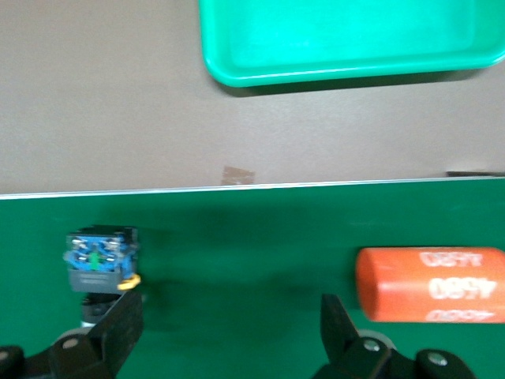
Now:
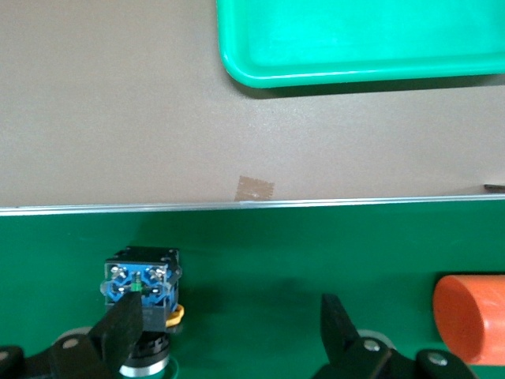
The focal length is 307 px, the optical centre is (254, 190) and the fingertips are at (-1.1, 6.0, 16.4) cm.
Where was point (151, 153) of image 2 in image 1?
[145, 147]
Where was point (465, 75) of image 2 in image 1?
[423, 72]
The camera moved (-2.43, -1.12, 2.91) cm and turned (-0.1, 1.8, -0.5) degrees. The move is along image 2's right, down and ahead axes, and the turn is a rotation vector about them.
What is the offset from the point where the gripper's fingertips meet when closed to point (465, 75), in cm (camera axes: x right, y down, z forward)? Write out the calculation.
Same point in image 1: (423, 72)
Lens distortion: small
Corrected for the turn = (423, 72) rotated by (0.1, -1.8, 0.5) degrees = (412, 75)
Shift in x = 412 - 465 = -53 px
Pixels from centre = 412 - 254 = 158 px
Depth = (focal length * move right - pixels from centre * move ahead) / shift = (307 * (-2.43) - 158 * 2.91) / (-53) = (-746.01 - 459.78) / (-53) = -1205.79 / (-53) = 22.8 cm
Right of the camera: about 15.9 cm
Down from the camera: about -8.7 cm
From the fingertips = (right, down, depth) - fingertips = (15.9, -8.7, 22.8) - (-1.1, 6.0, 16.4) = (17.0, -14.7, 6.4) cm
Is that point where the fingertips would close? no
